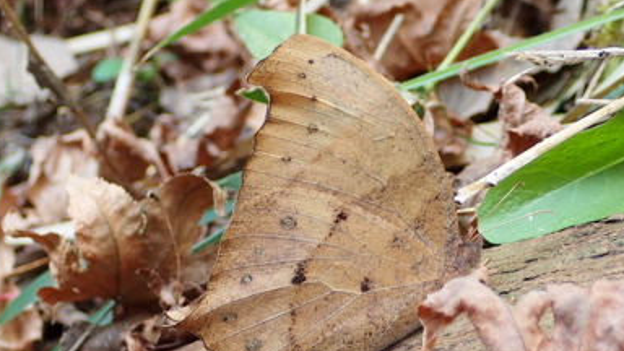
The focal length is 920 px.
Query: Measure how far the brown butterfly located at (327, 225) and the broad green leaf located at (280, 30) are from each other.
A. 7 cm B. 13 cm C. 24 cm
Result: A
